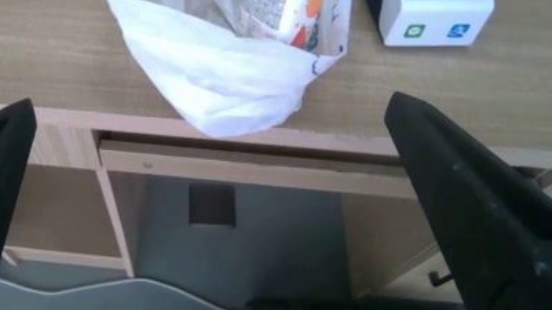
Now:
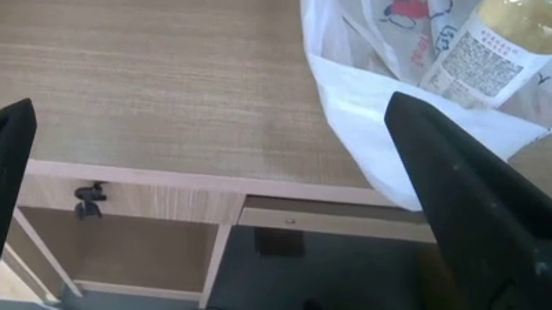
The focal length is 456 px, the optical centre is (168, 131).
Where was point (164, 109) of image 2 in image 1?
[10, 52]
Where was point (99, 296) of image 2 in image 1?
[34, 265]
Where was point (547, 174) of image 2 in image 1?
[350, 108]
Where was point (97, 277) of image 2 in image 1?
[25, 243]
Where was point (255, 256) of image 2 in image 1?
[187, 228]
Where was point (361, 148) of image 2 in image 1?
[157, 75]
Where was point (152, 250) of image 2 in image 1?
[80, 217]
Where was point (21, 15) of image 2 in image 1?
out of view
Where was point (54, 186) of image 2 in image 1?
out of view
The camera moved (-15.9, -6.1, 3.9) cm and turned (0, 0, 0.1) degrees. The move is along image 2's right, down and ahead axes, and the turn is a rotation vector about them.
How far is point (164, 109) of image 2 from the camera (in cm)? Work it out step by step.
Same point in image 1: (10, 52)
Lens distortion: small
Corrected for the turn = (10, 52) rotated by (0, 0, -0.1) degrees = (10, 52)
Shift in x = 10 - 164 = -154 px
Pixels from centre = 10 - 168 = -158 px
Depth = (focal length × move right - pixels from centre × move ahead) / shift = (456 × (-15.9) - (-158) × 3.9) / (-154) = (-7250.4 - (-616.2)) / (-154) = -6634.2 / (-154) = 43.1 cm
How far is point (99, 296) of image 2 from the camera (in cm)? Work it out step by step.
Same point in image 1: (34, 265)
Lens distortion: small
Corrected for the turn = (34, 265) rotated by (0, 0, -0.1) degrees = (34, 265)
Shift in x = 34 - 99 = -65 px
Pixels from centre = 34 - 168 = -134 px
Depth = (focal length × move right - pixels from centre × move ahead) / shift = (456 × (-15.9) - (-134) × 3.9) / (-65) = (-7250.4 - (-522.6)) / (-65) = -6727.8 / (-65) = 103.5 cm
